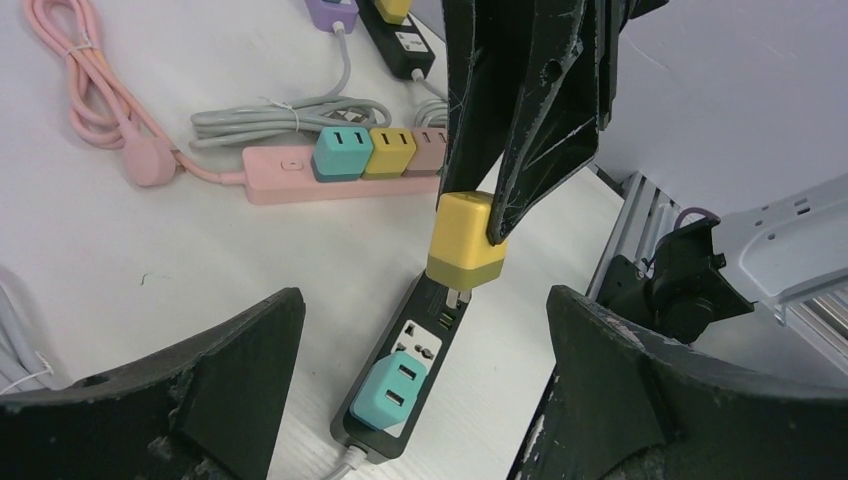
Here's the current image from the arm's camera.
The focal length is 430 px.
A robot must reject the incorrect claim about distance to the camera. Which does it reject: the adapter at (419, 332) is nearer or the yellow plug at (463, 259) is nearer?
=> The adapter is nearer
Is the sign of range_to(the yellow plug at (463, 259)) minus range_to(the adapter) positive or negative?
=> Negative
